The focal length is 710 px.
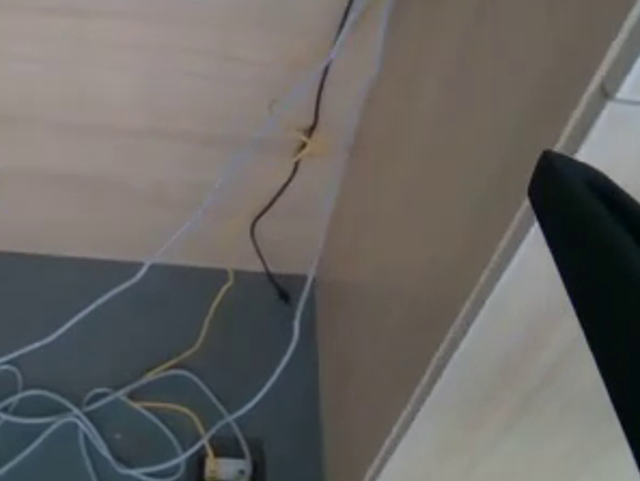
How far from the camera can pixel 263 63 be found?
1.03 metres

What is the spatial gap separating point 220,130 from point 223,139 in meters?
0.02

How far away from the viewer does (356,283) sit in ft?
3.48

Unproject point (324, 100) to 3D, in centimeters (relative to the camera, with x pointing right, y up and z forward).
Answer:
(0.4, 20.1, 107.4)

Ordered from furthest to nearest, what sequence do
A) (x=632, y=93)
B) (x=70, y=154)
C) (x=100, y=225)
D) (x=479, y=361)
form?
(x=100, y=225) > (x=70, y=154) > (x=479, y=361) > (x=632, y=93)

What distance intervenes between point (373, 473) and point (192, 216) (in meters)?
0.55

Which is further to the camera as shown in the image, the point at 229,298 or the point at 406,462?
the point at 229,298

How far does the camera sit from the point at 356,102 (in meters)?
1.08

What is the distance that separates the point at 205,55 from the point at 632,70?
2.203 ft

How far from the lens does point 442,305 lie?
723mm

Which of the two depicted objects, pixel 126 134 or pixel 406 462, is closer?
pixel 406 462

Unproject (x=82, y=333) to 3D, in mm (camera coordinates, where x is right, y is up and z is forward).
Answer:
(-412, -164, 1243)

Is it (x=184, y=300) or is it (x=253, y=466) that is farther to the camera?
(x=184, y=300)

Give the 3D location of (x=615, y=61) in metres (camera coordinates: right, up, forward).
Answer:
(0.174, 0.107, 0.466)

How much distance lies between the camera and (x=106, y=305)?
1283 mm

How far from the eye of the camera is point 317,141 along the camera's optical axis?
1135mm

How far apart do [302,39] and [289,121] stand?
146 mm

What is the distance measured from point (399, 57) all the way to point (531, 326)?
0.41 m

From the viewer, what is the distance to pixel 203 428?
1.19 meters

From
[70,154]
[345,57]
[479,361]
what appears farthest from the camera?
[70,154]

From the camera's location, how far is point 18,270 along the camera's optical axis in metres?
1.30

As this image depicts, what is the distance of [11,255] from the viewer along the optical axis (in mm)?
1311

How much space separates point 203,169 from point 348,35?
13.07 inches
